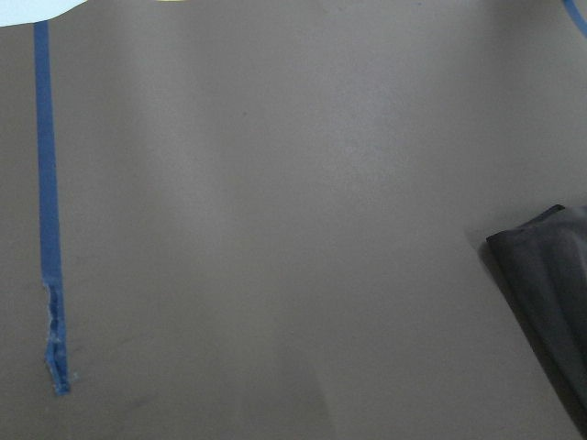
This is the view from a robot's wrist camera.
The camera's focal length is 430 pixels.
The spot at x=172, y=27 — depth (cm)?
31 centimetres
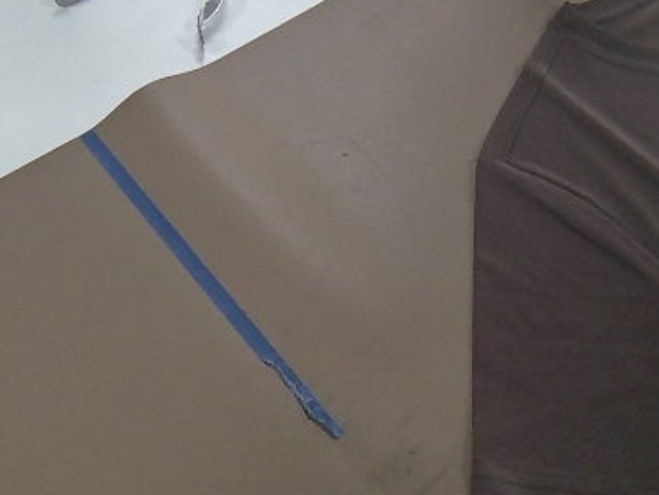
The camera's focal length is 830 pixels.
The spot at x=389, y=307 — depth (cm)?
47 centimetres
